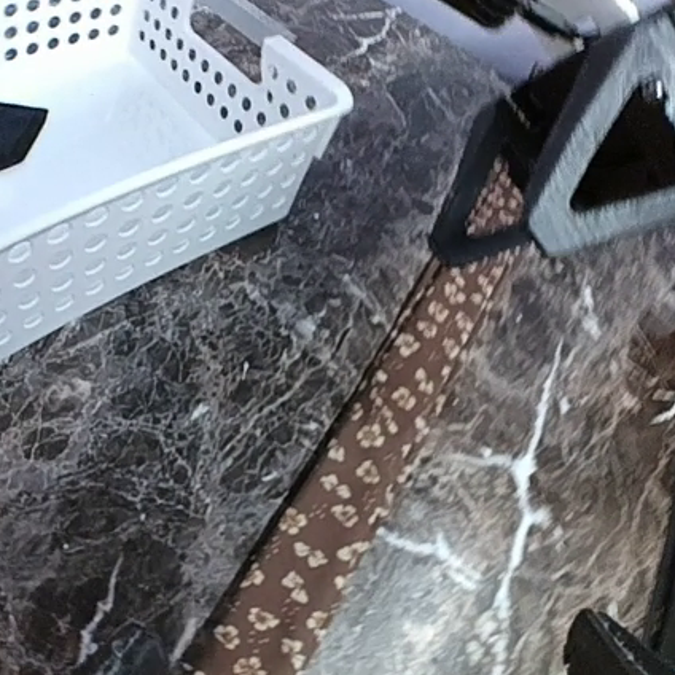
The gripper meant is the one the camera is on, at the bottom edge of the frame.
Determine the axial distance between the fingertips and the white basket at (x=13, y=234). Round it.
3 inches
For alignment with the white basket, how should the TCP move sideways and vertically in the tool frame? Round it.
4 inches to the left / 3 inches up
